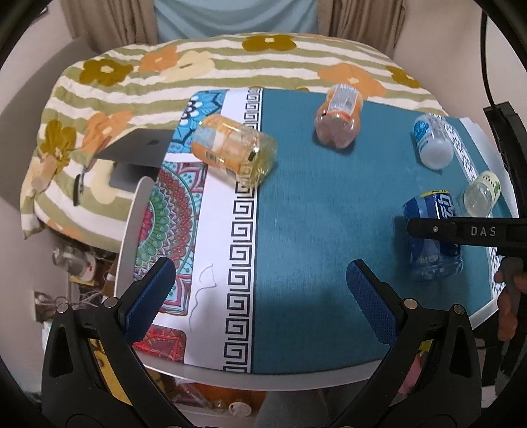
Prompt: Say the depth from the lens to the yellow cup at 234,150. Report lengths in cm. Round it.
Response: 19 centimetres

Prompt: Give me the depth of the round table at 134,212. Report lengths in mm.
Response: 181 millimetres

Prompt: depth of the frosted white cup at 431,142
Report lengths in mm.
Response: 204 millimetres

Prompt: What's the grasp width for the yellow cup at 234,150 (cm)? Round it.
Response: 5 centimetres

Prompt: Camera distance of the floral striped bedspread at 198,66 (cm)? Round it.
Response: 69 centimetres

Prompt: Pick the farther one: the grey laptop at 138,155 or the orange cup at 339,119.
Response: the grey laptop

